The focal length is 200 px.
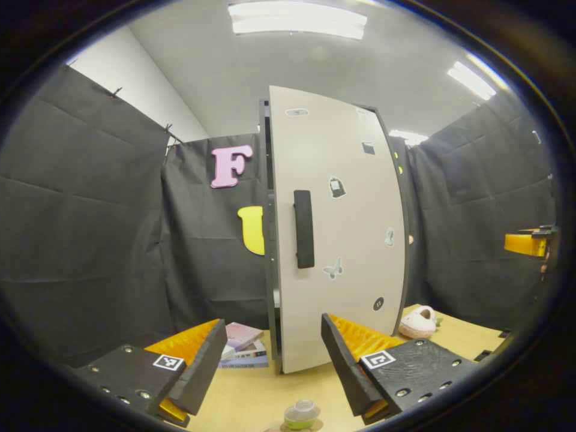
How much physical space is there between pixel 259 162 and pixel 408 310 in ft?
4.716

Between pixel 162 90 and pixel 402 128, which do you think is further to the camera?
pixel 402 128

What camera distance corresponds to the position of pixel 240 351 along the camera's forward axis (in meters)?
0.547

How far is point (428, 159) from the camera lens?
3.757 ft

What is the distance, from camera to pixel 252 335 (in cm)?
65.2

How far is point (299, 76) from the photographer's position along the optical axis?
1908 mm

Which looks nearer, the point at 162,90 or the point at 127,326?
the point at 127,326

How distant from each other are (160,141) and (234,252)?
111.4 centimetres

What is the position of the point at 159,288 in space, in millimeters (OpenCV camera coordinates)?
(-771, 510, 900)

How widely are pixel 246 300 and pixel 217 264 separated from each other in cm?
31.0

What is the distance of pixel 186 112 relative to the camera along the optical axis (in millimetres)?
2173

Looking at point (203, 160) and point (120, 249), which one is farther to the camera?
point (203, 160)

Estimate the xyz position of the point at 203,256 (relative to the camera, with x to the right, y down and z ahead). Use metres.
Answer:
(-0.520, 0.286, 1.075)

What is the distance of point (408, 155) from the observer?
120.4 centimetres

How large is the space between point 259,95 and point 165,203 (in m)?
2.304

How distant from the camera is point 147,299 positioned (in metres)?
0.774

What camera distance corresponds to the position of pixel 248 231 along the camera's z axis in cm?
116.7

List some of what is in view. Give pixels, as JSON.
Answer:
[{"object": "handle", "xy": [304, 228]}, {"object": "tabletop", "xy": [252, 395]}, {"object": "cabinet door", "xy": [336, 227]}, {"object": "bottle", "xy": [300, 414]}]
